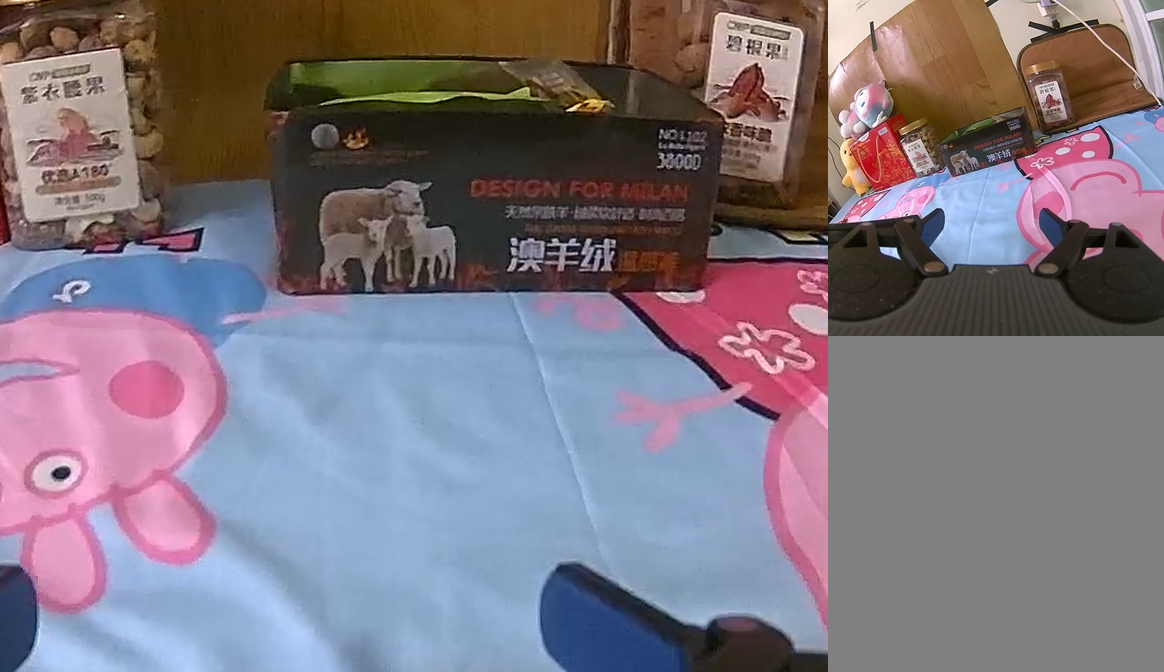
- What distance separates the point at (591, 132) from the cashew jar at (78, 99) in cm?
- 23.2 cm
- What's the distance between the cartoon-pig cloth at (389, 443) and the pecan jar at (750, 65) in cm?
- 30.7 cm
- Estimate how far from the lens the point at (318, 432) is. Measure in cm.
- 26.1 cm
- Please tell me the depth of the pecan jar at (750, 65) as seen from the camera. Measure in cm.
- 40.3 cm
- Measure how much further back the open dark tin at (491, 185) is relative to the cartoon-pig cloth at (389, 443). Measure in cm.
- 6.3 cm
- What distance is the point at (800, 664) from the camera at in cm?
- 8.7 cm
